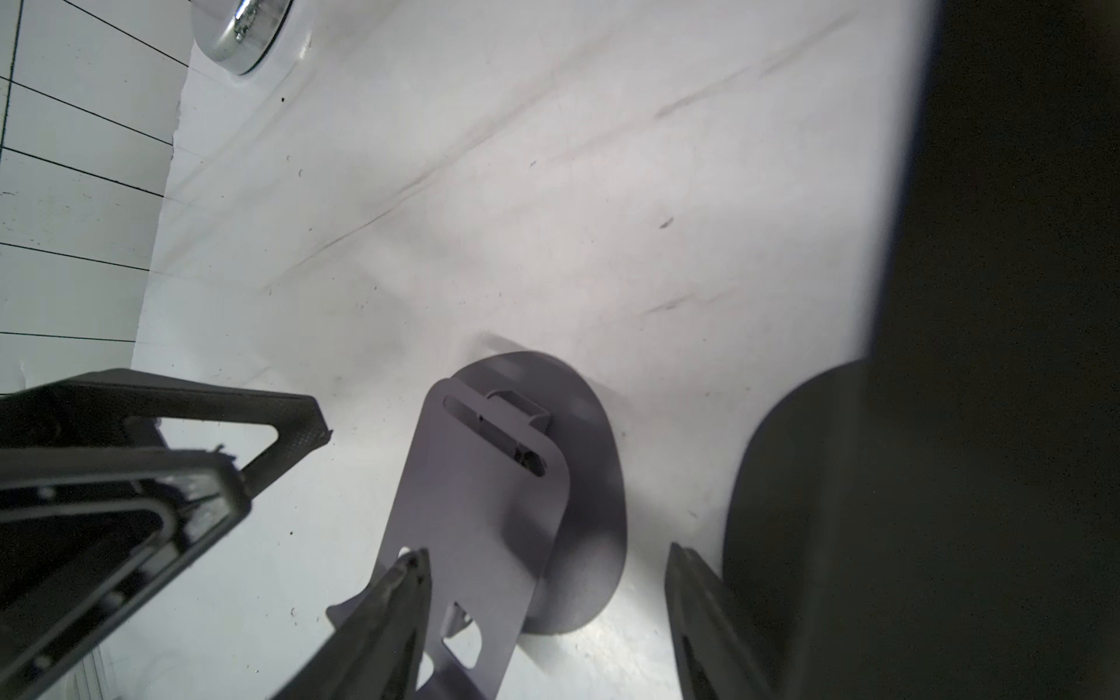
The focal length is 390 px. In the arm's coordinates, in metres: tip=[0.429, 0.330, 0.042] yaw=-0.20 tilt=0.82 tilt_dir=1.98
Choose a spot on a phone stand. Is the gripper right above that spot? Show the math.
Phone stand: pixel (484, 514)
Where the gripper would land: (586, 549)
Offset right in the image ~ -0.023 m
Offset up in the image ~ 0.010 m
Image right, in the arm's axes = (cos(yaw), sin(yaw)) = (cos(-0.20), sin(-0.20)) = (0.980, -0.199)
Image up, in the arm's axes = (-sin(yaw), cos(yaw)) = (0.199, 0.980)
Move = offset right * image right + offset up * image up = -0.023 * (0.980, -0.199) + 0.010 * (0.199, 0.980) = (-0.021, 0.014) m
Target = tip + move = (0.429, 0.330) + (-0.021, 0.014) = (0.408, 0.344) m
Distance to move = sqrt((-0.021)**2 + 0.014**2) = 0.025 m
Lined up (within 0.02 m)? 0.025 >= 0.02, so no
